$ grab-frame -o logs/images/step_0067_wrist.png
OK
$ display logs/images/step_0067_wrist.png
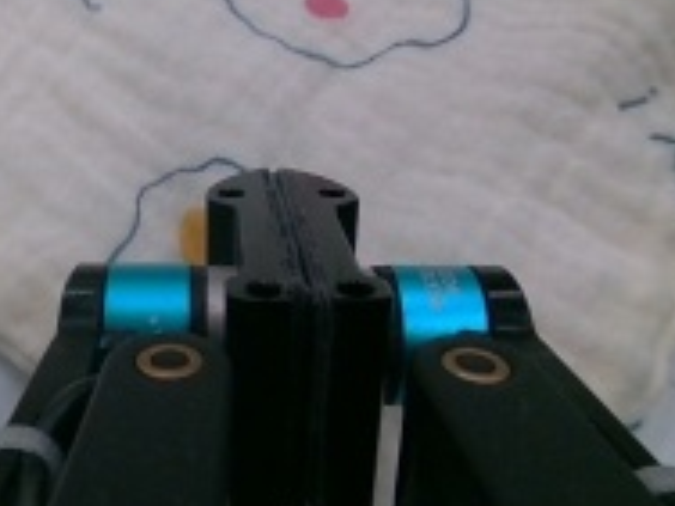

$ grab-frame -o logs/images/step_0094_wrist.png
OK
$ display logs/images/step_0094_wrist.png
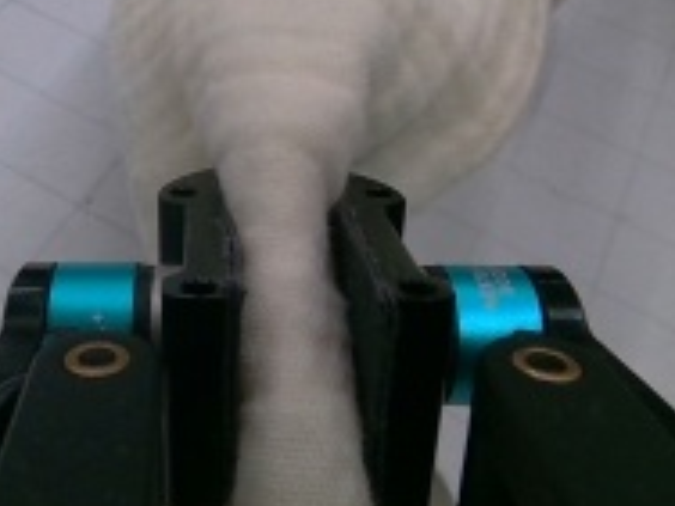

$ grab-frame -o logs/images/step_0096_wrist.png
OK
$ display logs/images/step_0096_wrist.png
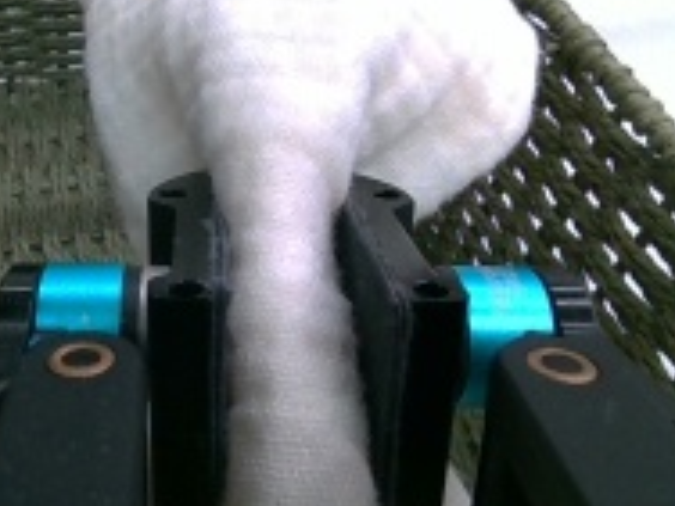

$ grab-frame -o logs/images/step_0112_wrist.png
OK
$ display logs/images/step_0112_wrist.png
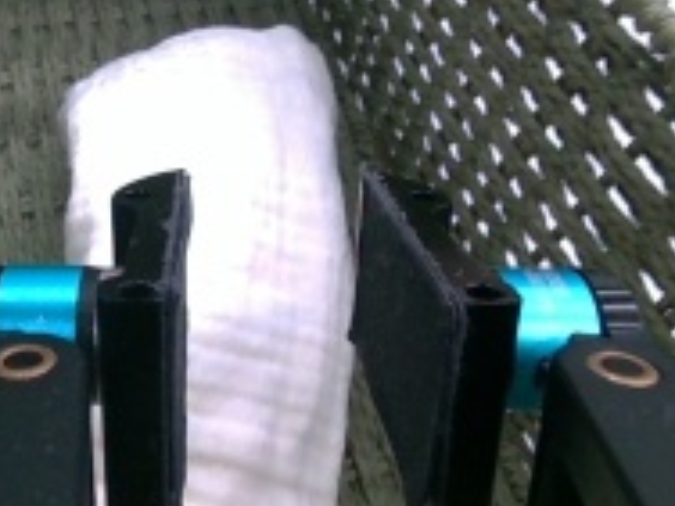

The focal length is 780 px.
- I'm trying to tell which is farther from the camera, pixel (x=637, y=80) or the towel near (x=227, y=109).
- the towel near (x=227, y=109)
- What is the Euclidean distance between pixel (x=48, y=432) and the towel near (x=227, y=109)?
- 164 millimetres
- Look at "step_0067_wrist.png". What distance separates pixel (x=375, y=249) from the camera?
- 123 millimetres
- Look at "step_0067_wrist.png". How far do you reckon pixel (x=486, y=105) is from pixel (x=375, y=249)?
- 40 millimetres
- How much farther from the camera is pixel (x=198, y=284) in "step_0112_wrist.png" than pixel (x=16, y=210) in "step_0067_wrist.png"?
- 68 millimetres
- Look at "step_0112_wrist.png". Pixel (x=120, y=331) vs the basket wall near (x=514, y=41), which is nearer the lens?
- pixel (x=120, y=331)
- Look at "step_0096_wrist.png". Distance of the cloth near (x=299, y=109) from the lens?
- 110 millimetres
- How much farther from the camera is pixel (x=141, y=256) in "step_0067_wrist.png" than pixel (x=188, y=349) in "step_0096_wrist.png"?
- 43 millimetres
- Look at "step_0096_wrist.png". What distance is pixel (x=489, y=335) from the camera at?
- 83 millimetres
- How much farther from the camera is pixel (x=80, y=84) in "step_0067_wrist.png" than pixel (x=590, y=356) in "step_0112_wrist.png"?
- 55 millimetres
